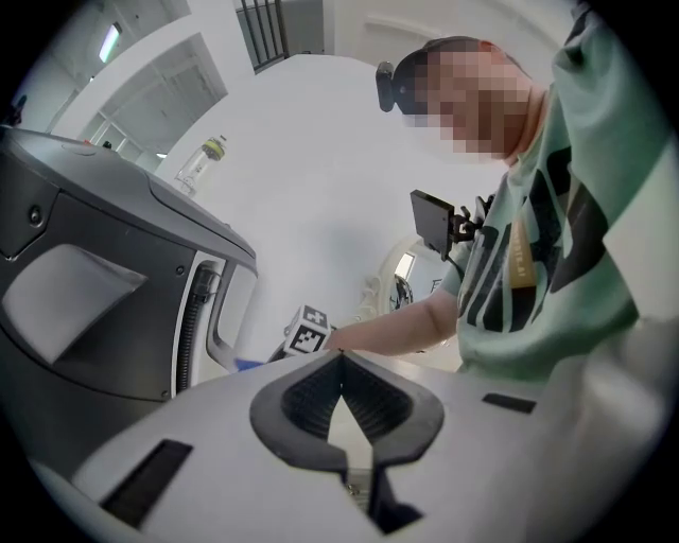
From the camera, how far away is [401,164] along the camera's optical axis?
76.7 cm

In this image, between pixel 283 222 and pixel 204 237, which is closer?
pixel 204 237

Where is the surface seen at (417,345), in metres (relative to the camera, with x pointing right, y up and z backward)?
(0.165, -0.158, -0.303)

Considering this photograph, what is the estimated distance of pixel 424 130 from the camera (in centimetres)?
84.4

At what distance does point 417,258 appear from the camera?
716mm

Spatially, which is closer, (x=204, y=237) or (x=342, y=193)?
(x=204, y=237)

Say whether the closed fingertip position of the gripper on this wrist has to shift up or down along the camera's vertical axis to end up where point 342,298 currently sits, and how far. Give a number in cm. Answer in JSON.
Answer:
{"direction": "down", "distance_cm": 6.2}

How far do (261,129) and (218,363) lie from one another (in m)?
1.305

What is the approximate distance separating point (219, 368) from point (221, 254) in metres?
0.331

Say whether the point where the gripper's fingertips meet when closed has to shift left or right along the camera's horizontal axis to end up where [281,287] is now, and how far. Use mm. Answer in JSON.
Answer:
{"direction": "left", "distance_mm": 258}

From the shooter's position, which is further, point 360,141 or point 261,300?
point 360,141

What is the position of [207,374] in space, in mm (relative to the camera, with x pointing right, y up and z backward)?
(-318, -251, -279)

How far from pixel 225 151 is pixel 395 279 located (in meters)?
0.731

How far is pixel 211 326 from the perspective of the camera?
0.272 m

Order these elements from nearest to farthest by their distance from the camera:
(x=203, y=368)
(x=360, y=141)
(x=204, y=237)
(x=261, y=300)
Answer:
(x=204, y=237), (x=203, y=368), (x=261, y=300), (x=360, y=141)

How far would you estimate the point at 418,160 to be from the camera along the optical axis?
2.550 feet

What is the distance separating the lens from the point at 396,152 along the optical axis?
2.571 ft

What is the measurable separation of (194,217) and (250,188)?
2.234 feet

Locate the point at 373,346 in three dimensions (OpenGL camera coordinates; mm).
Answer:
(70, -154, -306)

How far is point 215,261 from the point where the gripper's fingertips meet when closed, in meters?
0.270

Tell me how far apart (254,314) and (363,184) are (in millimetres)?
806

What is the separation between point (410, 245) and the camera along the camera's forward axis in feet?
2.187

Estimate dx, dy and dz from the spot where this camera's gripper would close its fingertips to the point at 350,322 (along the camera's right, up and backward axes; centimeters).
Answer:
(3.6, -15.4, -50.9)

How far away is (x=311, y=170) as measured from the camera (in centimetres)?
74.9

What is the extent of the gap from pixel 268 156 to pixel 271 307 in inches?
32.74

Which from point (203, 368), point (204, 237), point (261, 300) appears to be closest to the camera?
point (204, 237)

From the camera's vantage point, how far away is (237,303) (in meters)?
0.375
